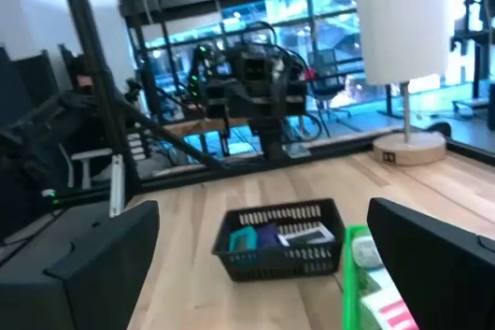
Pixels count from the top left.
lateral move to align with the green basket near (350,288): 83 millimetres to the right
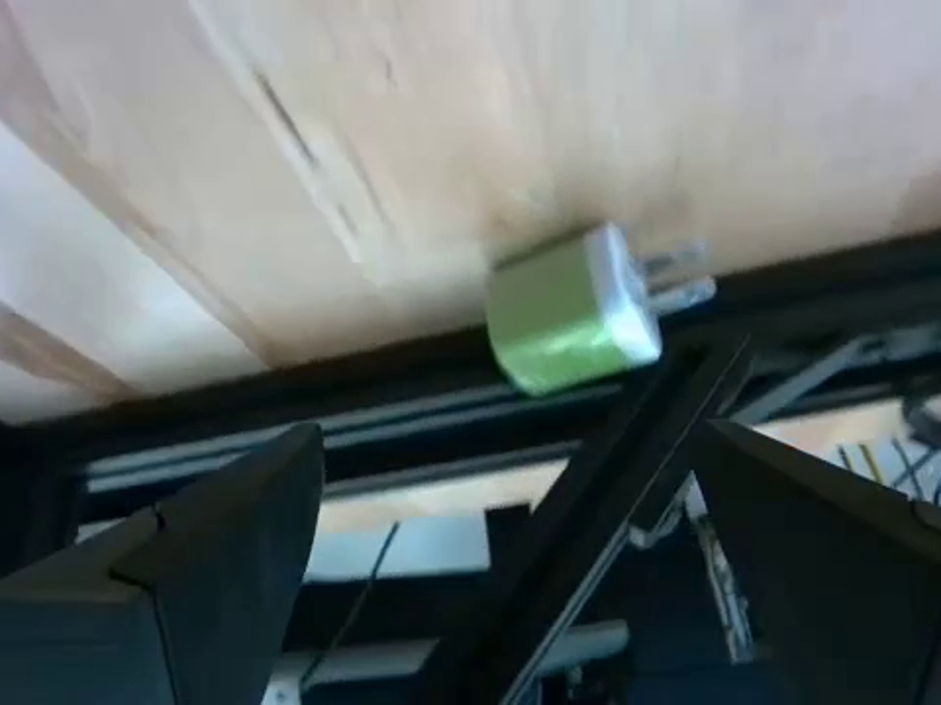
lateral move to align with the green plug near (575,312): 14 millimetres to the right
